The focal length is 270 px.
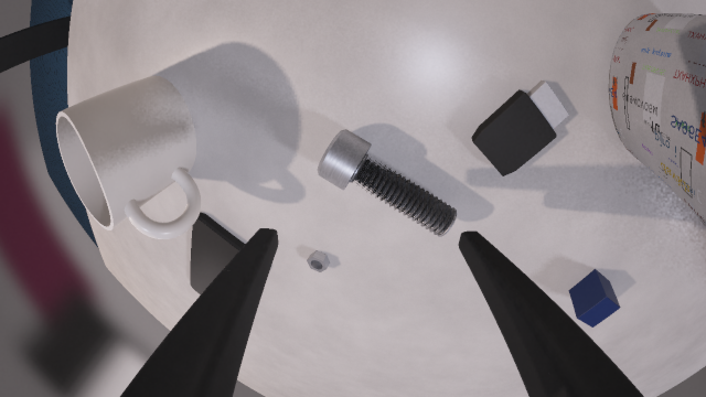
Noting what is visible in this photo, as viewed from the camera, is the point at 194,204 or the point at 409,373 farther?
the point at 409,373

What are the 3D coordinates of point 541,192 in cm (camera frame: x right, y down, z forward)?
(9.3, -0.3, 11.3)

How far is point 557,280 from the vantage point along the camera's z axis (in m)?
0.134

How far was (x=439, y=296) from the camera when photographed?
0.556 feet

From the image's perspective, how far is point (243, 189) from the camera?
171 mm

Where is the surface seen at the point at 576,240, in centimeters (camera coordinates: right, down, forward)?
(12.8, 2.4, 11.8)

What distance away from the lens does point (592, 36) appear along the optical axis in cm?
6.8

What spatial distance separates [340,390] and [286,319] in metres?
0.200

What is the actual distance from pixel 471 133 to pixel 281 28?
0.333 ft

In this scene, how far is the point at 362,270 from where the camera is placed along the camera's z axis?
0.177 meters

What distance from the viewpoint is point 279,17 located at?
0.349 ft

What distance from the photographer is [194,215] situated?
147 millimetres

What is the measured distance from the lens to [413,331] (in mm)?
200

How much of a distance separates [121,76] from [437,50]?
9.45 inches

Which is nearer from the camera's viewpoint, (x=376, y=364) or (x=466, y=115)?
(x=466, y=115)

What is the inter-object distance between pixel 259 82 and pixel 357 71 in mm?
53

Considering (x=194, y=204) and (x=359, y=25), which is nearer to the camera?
(x=359, y=25)
